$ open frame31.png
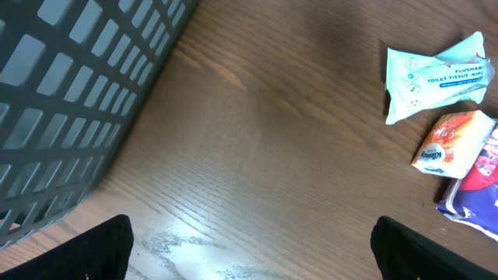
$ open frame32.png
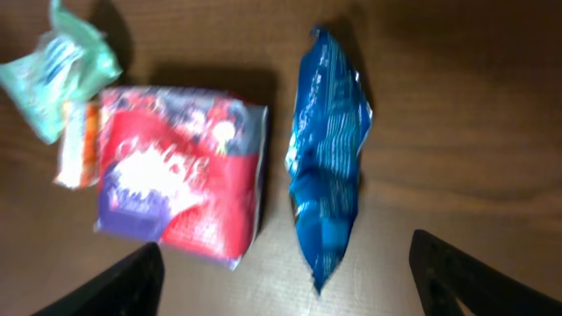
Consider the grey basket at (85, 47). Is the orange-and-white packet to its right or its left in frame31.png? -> right
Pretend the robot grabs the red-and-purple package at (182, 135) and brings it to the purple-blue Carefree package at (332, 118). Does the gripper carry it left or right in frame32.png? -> right
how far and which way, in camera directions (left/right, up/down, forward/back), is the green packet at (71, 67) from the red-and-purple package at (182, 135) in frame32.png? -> left 10.9 centimetres, up 6.2 centimetres and forward 4.3 centimetres
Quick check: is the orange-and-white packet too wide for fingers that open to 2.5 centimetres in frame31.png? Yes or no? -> yes
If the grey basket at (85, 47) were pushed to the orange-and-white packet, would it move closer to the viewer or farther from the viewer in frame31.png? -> farther
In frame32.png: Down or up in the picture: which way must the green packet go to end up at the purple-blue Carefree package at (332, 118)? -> down
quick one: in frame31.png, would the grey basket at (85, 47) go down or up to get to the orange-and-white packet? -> down
